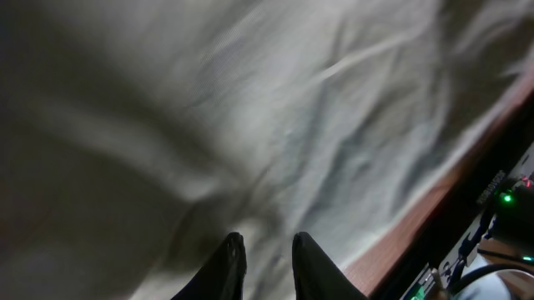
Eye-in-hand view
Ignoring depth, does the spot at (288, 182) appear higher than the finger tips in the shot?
Yes.
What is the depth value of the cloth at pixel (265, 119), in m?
0.119 m.
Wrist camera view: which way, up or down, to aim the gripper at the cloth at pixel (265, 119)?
Up.
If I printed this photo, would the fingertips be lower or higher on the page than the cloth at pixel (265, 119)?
Lower.
